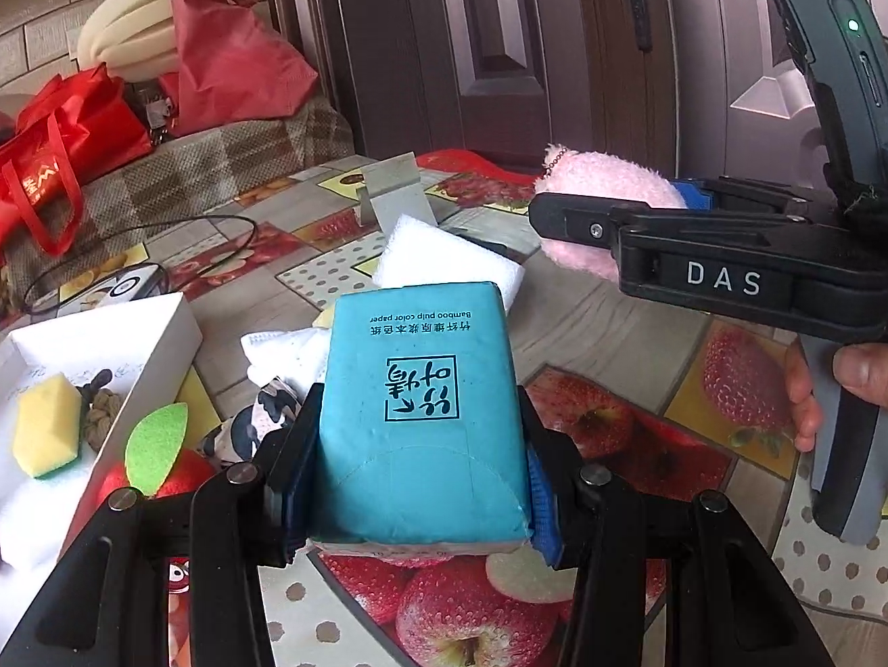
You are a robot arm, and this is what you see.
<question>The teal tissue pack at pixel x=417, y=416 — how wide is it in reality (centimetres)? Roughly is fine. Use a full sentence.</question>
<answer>The span of the teal tissue pack at pixel x=417, y=416 from edge to edge is 5 centimetres.</answer>
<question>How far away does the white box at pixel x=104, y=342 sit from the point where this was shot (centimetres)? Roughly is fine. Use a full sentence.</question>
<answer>In this image, the depth of the white box at pixel x=104, y=342 is roughly 28 centimetres.</answer>
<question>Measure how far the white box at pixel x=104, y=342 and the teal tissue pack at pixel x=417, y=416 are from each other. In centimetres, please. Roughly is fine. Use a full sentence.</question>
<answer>The 3D distance between the white box at pixel x=104, y=342 and the teal tissue pack at pixel x=417, y=416 comes to 33 centimetres.</answer>
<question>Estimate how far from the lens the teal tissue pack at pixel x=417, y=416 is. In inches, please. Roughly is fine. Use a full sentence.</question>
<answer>The camera sees the teal tissue pack at pixel x=417, y=416 at a depth of 4 inches.</answer>
